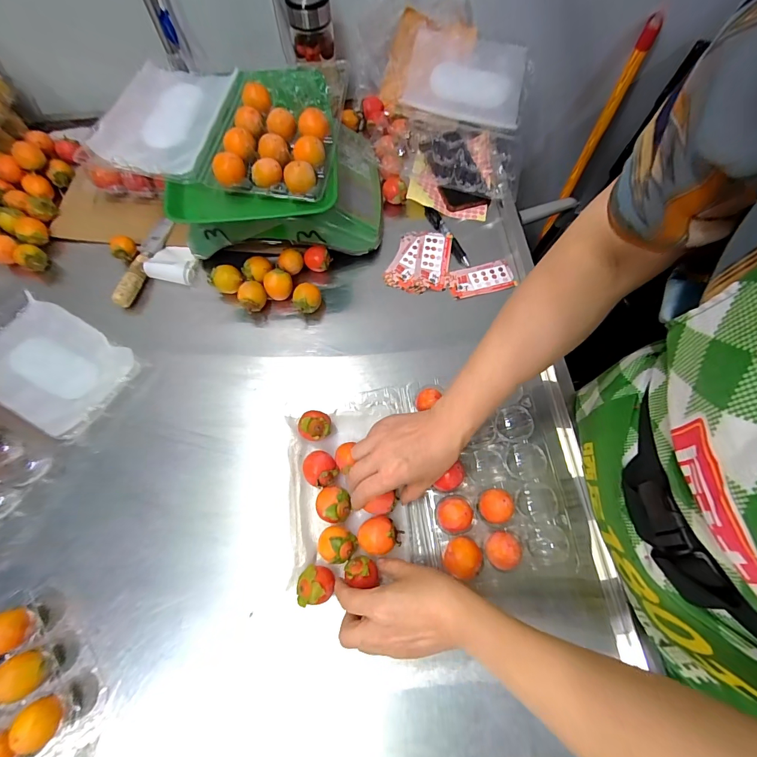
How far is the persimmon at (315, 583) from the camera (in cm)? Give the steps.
Edges: (315, 564), (315, 605)
True span ≈ 4.4 cm
Span in pixels = 605 − 564 = 41 px
Focal length ≈ 380 px
Distance = focal length × true span ÷ span in pixels = 380 × 4.4 ÷ 41 = 40.8 cm
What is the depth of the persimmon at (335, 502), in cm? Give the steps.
Edges: (333, 485), (333, 523)
True span ≈ 4.4 cm
Span in pixels = 523 − 485 = 38 px
Distance = focal length × true span ÷ span in pixels = 380 × 4.4 ÷ 38 = 44.0 cm
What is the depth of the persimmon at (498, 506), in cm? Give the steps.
Edges: (477, 506), (514, 506)
True span ≈ 4.1 cm
Span in pixels = 514 − 477 = 37 px
Distance = focal length × true span ÷ span in pixels = 380 × 4.1 ÷ 37 = 42.1 cm
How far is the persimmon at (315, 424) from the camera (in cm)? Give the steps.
Edges: (297, 425), (332, 425)
True span ≈ 4.4 cm
Span in pixels = 332 − 297 = 35 px
Distance = focal length × true span ÷ span in pixels = 380 × 4.4 ÷ 35 = 47.8 cm
